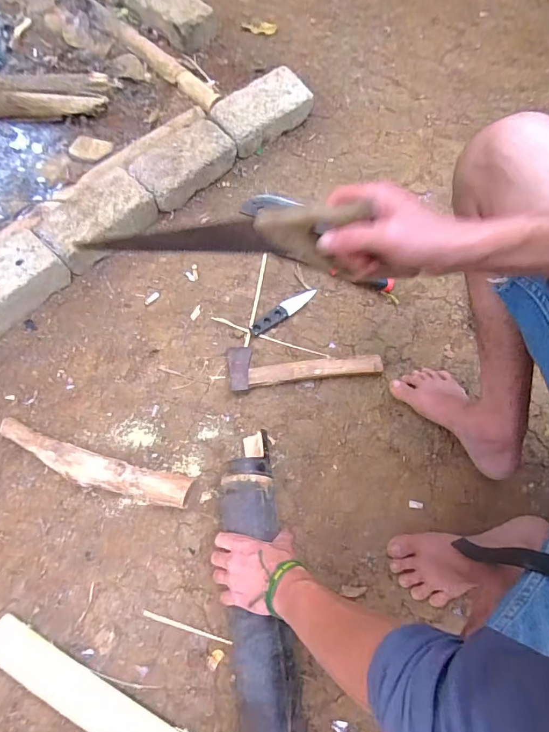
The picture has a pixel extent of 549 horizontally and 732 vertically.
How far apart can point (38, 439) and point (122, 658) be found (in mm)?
351

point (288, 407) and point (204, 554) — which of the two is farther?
point (288, 407)

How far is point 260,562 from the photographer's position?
21.13 inches

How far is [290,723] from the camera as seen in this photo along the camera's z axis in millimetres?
520

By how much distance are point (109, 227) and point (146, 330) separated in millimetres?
207

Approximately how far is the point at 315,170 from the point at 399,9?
60.2cm

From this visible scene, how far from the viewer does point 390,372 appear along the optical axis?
759 mm

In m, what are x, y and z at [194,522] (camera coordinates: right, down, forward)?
(-0.125, 0.248, 0.680)

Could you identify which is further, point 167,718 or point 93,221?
point 93,221

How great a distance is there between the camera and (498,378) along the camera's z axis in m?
0.565

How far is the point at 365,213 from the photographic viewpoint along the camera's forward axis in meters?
0.360

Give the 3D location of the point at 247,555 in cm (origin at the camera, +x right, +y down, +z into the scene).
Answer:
(-3.4, 24.4, 54.8)

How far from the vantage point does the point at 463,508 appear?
66.8 centimetres

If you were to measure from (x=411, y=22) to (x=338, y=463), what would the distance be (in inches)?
45.60

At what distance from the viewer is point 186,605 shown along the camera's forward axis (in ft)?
2.087

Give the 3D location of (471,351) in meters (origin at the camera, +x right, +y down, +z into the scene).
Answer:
(0.366, -0.027, 0.767)

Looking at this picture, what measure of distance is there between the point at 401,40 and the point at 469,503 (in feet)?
3.714

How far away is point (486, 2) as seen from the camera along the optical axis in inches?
44.12

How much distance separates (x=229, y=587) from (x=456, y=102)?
1119 millimetres

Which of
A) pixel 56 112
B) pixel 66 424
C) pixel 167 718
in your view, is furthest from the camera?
pixel 56 112

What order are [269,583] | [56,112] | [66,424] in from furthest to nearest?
[56,112] > [66,424] > [269,583]

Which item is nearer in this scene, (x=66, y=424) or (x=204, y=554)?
(x=204, y=554)

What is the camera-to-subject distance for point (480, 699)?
0.235 metres
